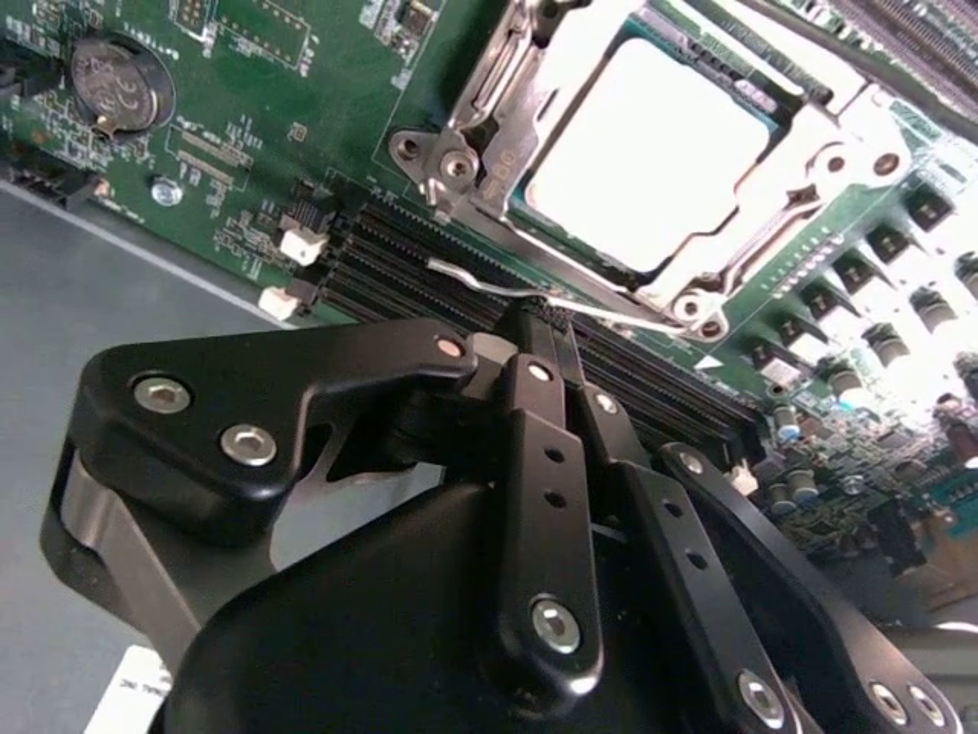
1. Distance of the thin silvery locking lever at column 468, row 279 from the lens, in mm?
164 mm or so.
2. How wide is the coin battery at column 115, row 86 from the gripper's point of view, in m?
Close to 0.023 m.
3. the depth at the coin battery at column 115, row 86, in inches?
5.5 in.
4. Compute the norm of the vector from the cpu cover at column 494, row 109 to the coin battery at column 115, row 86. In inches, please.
Close to 3.5 in.
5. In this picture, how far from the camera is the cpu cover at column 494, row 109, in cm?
Close to 13.2 cm.
